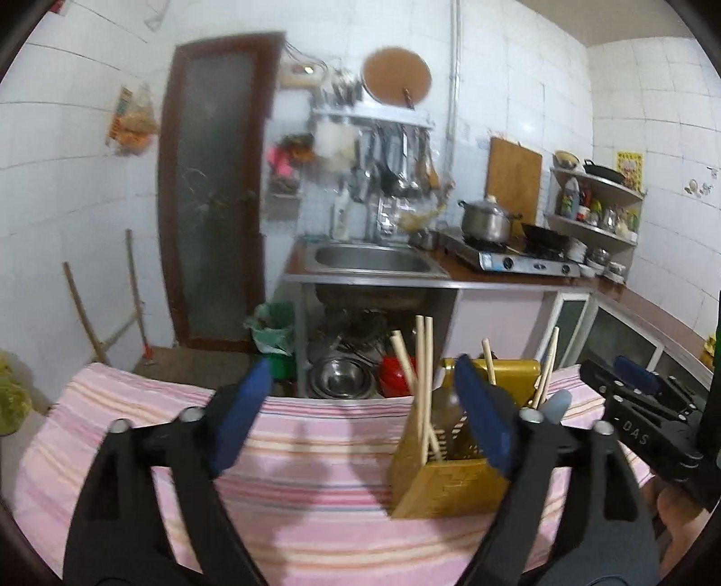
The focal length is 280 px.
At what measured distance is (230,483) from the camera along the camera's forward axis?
22.6cm

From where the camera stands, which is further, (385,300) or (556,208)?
(556,208)

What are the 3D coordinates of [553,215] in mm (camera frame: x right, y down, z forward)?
(1298, -482, 1498)

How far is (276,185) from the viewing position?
1138 millimetres

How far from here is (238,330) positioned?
1.566 m

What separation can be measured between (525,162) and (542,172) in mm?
196

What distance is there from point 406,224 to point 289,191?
0.606 m

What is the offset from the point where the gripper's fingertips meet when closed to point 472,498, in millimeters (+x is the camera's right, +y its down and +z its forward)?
(108, 168, 63)

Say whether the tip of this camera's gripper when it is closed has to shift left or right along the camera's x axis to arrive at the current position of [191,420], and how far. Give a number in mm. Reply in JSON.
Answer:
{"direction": "left", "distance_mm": 52}

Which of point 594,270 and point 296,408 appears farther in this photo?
point 594,270

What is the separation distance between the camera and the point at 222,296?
1478 millimetres

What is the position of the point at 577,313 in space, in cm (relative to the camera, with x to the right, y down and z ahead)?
(117.9, 14.4, 117.3)

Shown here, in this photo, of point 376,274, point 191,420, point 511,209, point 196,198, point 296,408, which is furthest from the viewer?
point 511,209

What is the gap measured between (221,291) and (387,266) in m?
0.998

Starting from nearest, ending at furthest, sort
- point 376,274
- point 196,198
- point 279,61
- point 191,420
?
point 191,420
point 376,274
point 279,61
point 196,198

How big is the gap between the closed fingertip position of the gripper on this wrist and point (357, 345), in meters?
1.231

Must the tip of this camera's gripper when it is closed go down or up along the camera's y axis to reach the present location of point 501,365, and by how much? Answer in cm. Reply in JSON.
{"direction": "down", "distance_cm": 3.9}

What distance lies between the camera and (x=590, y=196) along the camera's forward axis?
1.309 m

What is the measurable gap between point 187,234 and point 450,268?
1.359 metres

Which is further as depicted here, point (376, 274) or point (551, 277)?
point (551, 277)

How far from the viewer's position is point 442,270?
1054 mm

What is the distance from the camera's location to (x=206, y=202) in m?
1.270

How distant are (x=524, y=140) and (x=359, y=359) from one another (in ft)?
5.371

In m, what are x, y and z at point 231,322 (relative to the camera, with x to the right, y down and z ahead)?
(-0.776, 0.210, 1.543)

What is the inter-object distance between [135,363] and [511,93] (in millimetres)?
2878

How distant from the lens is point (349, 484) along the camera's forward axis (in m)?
0.254

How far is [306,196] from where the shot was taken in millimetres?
1323
